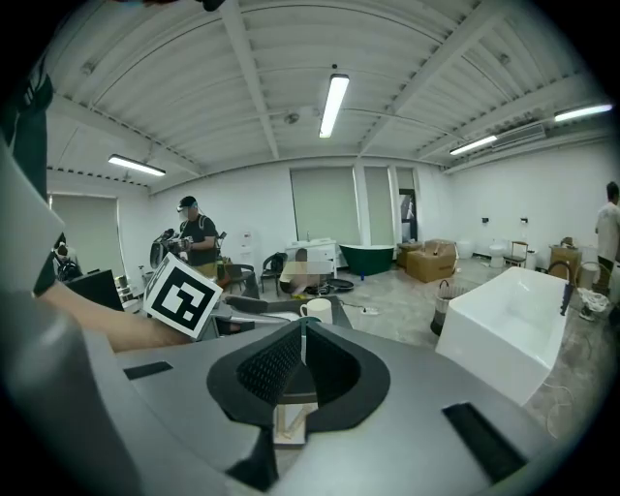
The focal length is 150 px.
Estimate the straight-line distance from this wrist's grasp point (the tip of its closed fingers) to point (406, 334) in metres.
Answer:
1.686

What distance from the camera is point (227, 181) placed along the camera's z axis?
10.046 ft

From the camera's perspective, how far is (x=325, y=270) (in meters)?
2.990

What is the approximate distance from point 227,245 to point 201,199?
4.498 feet

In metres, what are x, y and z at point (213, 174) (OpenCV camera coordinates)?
(-2.312, -1.804, 3.009)

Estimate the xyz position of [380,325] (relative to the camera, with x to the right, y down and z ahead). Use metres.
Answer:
(0.799, 0.860, 1.425)

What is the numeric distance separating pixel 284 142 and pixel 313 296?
9.834ft

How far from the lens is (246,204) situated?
125.03 inches

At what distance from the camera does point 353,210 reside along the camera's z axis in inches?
137.32

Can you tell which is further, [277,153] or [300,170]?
[300,170]

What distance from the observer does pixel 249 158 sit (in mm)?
2860

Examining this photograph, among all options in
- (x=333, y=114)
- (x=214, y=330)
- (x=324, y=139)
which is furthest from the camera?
(x=324, y=139)

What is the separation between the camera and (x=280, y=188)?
10.466 feet

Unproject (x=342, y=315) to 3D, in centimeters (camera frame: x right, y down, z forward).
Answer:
(14.4, 28.1, 57.8)

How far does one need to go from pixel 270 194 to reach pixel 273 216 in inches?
20.48

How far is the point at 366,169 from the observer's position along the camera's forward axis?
335.8 centimetres

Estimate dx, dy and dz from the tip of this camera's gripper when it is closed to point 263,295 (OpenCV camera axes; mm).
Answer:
(-820, 816, 2451)

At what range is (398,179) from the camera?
3522 millimetres

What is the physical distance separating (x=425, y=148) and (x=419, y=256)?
2.798 m

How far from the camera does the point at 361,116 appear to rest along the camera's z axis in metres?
1.907

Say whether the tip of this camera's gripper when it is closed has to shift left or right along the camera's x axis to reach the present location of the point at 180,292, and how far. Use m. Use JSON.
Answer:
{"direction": "left", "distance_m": 0.127}

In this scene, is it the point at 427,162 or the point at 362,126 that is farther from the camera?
the point at 427,162

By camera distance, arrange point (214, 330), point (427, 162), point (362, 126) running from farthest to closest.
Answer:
point (427, 162) → point (362, 126) → point (214, 330)

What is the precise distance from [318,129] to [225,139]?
1699mm

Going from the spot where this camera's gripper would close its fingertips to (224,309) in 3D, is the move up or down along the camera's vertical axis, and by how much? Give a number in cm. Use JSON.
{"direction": "down", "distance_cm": 2.8}

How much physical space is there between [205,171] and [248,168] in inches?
41.29
